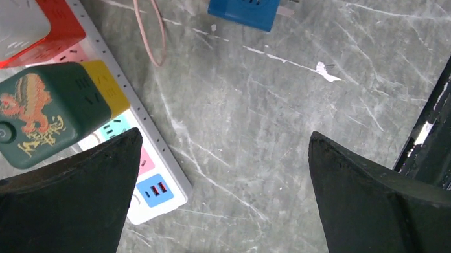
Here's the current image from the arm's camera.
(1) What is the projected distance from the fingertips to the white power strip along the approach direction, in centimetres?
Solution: Roughly 4.6 centimeters.
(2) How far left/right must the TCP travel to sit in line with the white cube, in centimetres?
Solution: 14.2 centimeters to the left.
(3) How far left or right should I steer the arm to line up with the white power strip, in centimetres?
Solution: 7.8 centimeters to the left.
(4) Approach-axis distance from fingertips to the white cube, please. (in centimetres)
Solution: Roughly 7.0 centimeters.
